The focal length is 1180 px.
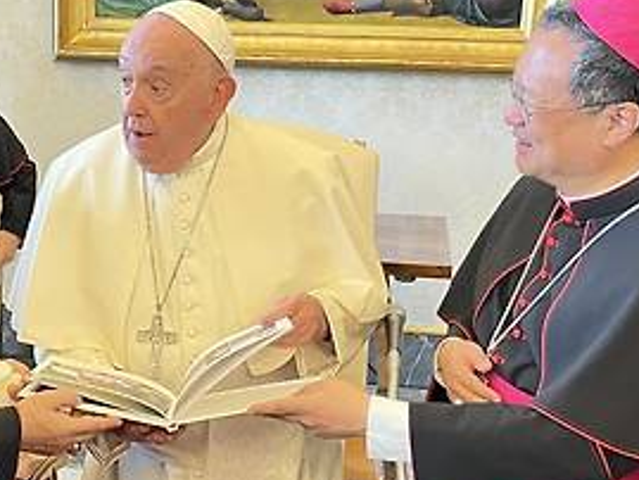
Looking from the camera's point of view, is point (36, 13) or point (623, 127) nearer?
point (623, 127)

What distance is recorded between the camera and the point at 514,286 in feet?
7.69

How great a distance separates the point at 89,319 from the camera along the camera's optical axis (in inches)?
88.4

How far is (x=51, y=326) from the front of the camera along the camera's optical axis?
7.22 ft

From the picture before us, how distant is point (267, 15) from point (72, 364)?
3.17 m

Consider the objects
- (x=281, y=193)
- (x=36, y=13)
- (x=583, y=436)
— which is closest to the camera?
(x=583, y=436)

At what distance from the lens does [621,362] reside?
1912 millimetres

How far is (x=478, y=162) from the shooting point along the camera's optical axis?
16.4 ft

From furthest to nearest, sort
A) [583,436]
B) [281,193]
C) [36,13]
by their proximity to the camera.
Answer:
[36,13]
[281,193]
[583,436]

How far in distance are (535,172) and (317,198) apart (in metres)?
0.44

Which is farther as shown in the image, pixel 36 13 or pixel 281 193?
pixel 36 13

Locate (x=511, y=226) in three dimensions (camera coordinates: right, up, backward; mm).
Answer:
(373, 25, -2417)

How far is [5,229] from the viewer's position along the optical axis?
398cm

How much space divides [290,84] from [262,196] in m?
2.72

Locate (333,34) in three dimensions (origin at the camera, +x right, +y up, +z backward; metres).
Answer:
(0.05, 0.83, -4.86)

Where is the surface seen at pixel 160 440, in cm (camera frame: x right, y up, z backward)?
(-29, -37, -212)

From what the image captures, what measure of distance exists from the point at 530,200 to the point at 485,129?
2.58 metres

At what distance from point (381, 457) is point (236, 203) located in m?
0.57

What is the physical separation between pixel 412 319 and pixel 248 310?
2.85 meters

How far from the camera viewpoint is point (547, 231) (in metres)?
2.26

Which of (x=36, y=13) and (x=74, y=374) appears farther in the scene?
(x=36, y=13)

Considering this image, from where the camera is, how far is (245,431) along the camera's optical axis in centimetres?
218

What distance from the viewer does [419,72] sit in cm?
491
